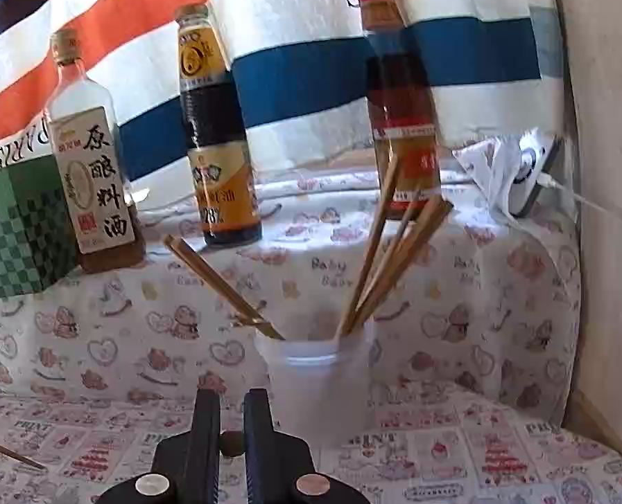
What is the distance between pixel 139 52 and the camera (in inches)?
14.99

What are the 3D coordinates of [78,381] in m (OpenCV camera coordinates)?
(-0.254, 0.142, 0.402)

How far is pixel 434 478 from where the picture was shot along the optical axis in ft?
0.91

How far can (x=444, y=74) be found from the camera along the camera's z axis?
0.36 meters

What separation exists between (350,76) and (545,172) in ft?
0.70

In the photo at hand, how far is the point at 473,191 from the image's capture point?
1.530 ft

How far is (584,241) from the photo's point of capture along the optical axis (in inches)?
13.81

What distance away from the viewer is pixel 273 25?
1.065ft

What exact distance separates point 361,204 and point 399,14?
8.36 inches

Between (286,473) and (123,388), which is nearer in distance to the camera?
(286,473)

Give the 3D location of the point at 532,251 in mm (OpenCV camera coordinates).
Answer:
(212, -5, 366)

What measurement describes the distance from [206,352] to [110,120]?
250mm

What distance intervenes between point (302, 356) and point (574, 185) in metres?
0.31

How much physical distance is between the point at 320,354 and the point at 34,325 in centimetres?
31.7

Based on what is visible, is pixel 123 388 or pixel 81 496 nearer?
pixel 81 496

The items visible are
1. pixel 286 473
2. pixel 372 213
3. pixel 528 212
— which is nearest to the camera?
pixel 286 473

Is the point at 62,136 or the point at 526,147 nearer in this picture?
the point at 62,136

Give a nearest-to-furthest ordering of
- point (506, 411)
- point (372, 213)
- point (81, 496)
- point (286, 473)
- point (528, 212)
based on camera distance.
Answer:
point (286, 473) → point (81, 496) → point (506, 411) → point (528, 212) → point (372, 213)

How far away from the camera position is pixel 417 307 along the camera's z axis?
38.9 cm

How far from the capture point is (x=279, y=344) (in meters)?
0.30

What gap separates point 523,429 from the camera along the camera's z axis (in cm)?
32.0

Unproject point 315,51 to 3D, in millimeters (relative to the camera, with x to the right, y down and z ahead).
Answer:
(10, -178, 349)

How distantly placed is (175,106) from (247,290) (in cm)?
20.6
